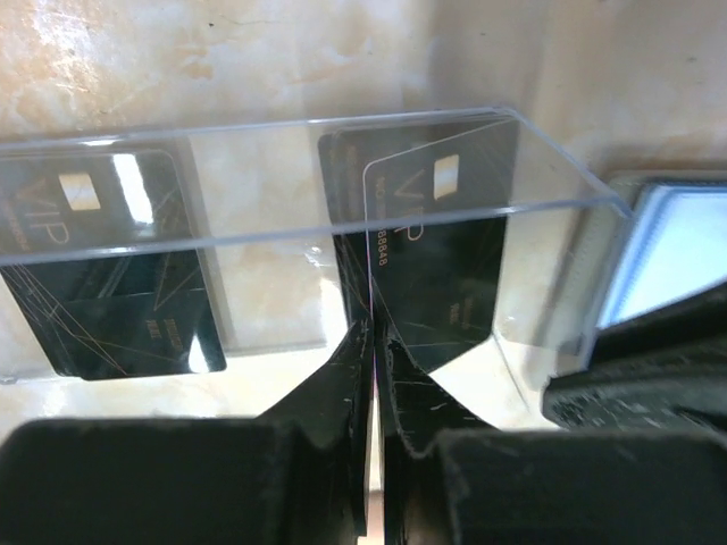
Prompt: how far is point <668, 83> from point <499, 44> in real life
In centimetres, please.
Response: 5.6

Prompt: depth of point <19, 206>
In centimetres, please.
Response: 14.9

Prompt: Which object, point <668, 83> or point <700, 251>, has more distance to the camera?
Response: point <700, 251>

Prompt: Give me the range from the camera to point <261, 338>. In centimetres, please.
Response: 18.9

